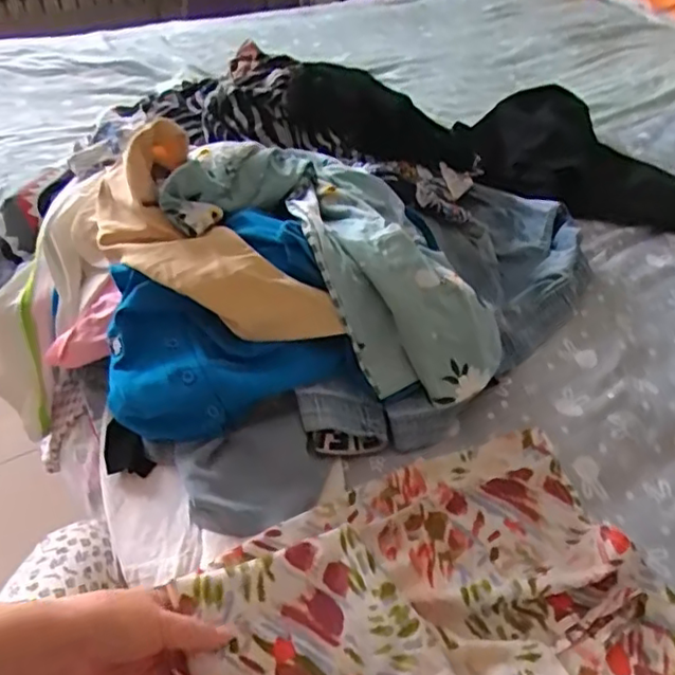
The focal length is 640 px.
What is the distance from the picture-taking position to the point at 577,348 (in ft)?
2.504

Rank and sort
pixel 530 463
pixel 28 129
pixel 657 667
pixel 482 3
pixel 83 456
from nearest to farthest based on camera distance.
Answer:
pixel 657 667
pixel 530 463
pixel 83 456
pixel 28 129
pixel 482 3

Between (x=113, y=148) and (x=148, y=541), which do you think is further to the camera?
(x=113, y=148)

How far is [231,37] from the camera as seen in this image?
133.6cm

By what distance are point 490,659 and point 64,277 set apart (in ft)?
1.856

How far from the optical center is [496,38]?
1530 mm

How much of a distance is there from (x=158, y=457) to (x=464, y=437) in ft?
0.996

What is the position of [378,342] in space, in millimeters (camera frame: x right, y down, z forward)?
(39, 5, 612)

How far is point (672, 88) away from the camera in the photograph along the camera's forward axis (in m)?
1.357

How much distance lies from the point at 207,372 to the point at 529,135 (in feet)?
2.273

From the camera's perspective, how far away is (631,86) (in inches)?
53.45

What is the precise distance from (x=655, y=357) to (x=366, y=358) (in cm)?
38.1

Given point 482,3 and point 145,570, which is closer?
point 145,570

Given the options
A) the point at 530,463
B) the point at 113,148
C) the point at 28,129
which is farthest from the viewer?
the point at 28,129

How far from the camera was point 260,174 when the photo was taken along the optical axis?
722 mm

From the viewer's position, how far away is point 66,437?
0.701 metres

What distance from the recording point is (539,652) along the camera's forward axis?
515 mm

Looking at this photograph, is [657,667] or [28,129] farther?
[28,129]

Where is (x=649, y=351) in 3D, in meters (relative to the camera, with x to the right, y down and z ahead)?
(0.371, 0.017, 0.769)

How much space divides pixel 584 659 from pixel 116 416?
17.88 inches

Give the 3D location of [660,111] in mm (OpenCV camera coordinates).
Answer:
(627, -438, 1251)

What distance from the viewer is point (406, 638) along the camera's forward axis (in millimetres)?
497

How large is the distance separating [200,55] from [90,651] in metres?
1.184
